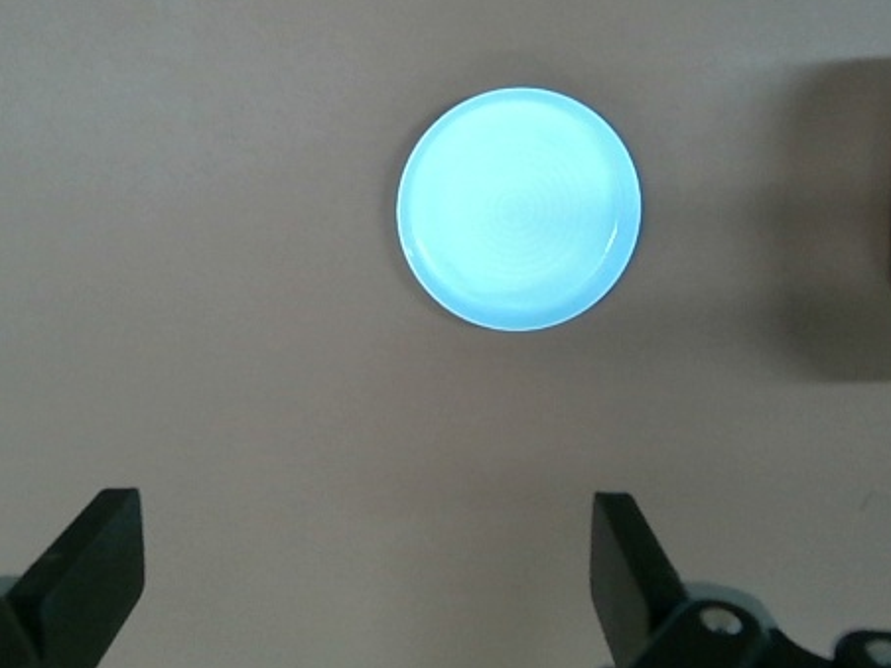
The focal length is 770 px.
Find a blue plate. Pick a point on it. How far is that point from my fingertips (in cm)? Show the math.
Where the fingertips would meet: at (366, 535), depth ≈ 16.4 cm
Blue plate: at (519, 188), depth ≈ 59.6 cm
Ahead = object depth − fingertip depth = 59.6 − 16.4 = 43.2 cm
Right of the fingertips ≈ 9.2 cm
Down from the fingertips ≈ -10.8 cm
Straight-line distance = √(ahead² + right² + down²) = √(43.2² + 9.2² + (-10.8)²) = 45.5 cm
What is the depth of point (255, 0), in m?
0.581
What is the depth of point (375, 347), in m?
0.616
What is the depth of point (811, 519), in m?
0.635
